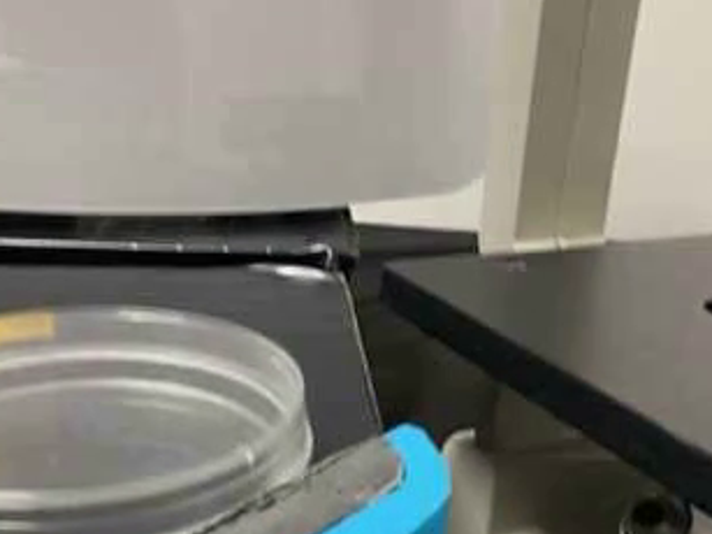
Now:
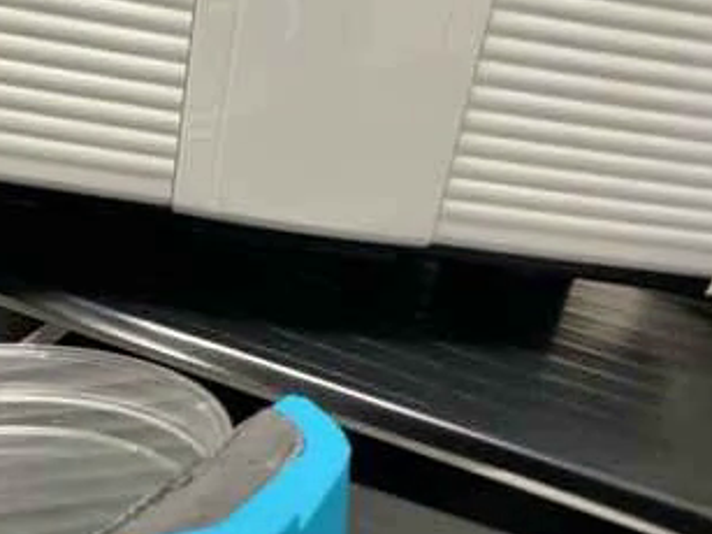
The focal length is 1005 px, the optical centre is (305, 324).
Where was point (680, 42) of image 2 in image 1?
out of view
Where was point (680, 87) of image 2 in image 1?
out of view
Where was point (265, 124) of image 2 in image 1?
out of view
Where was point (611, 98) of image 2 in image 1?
out of view
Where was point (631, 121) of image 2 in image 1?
out of view
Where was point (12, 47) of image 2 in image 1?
out of view
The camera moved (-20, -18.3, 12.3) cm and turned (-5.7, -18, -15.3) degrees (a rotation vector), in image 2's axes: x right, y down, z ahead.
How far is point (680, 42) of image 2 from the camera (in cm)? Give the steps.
Same point in image 1: out of view, so can't triangulate
Depth by eye ~ 33.2 cm
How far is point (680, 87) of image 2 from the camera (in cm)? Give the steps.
Same point in image 1: out of view, so can't triangulate
Depth by eye ~ 34.0 cm
